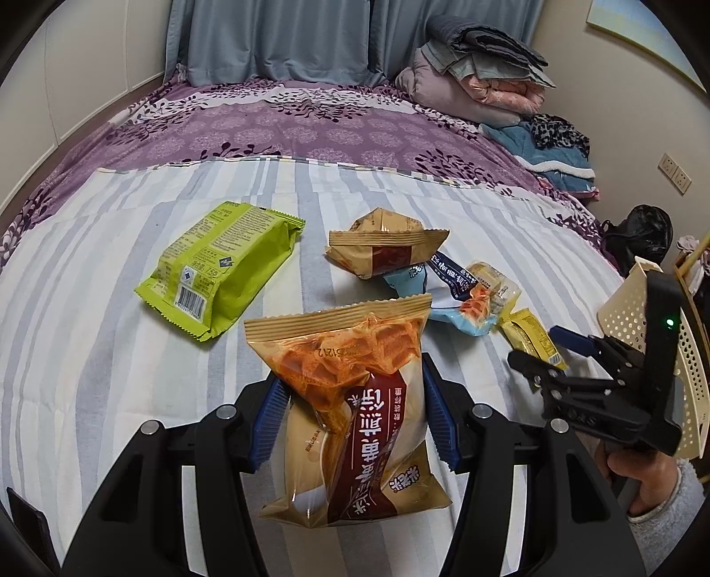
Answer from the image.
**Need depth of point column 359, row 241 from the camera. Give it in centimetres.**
17.7

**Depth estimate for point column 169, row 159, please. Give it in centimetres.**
44.3

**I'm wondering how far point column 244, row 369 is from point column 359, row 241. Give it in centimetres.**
11.4

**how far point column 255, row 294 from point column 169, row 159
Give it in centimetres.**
48.9

